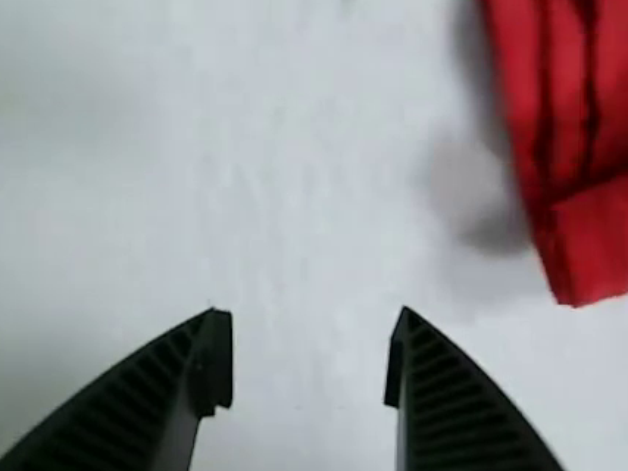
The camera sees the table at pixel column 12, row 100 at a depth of 17.5 centimetres.
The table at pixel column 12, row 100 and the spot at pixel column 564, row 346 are 18.3 centimetres apart.
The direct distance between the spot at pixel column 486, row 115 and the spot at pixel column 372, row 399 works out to 9.8 centimetres.
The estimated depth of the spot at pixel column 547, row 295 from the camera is 21.4 centimetres.
